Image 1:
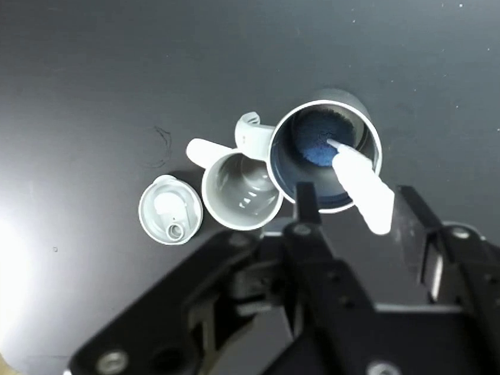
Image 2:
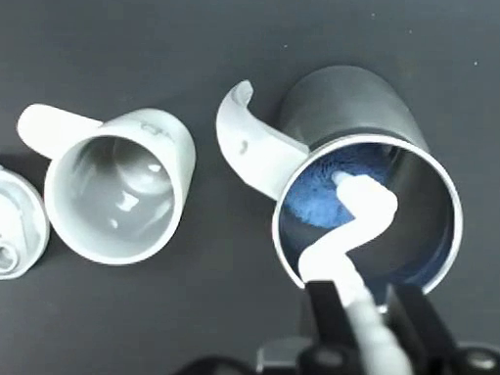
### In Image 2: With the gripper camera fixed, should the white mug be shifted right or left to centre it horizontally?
Right

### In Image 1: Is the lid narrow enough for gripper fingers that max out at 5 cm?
No

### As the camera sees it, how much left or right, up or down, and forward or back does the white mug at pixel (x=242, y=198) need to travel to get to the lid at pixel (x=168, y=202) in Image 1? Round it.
Left 10 cm, down 1 cm, forward 5 cm

